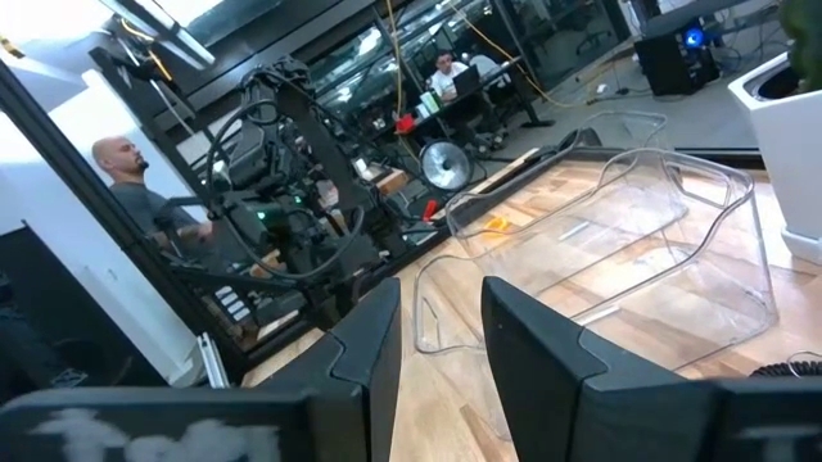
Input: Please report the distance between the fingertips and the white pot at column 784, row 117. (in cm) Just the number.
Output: 27.8
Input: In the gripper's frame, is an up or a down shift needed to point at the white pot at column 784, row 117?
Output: up
